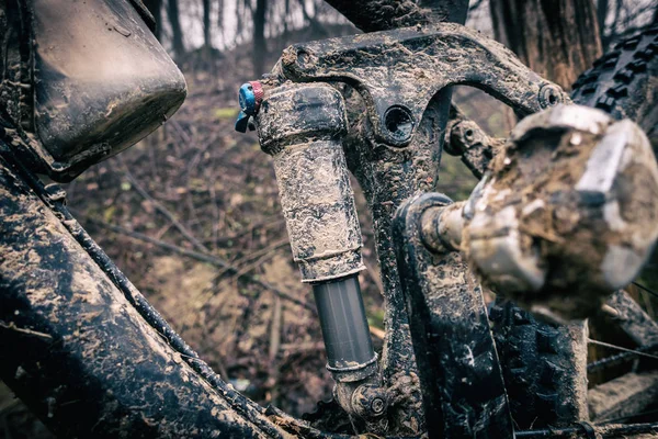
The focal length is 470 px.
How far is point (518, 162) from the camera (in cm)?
16.1
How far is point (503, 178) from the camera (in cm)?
16.4
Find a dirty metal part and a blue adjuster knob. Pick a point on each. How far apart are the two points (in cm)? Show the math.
Dirty metal part: pixel (321, 225), depth ≈ 25.8 cm
Blue adjuster knob: pixel (249, 103), depth ≈ 26.6 cm
Gap across the image ≈ 7.9 cm
Depth gap = 26.6 - 25.8 = 0.8 cm
Total distance = sqrt(gap across the image^2 + depth gap^2) = sqrt(7.9^2 + 0.8^2) = 7.9 cm
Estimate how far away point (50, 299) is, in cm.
22.4
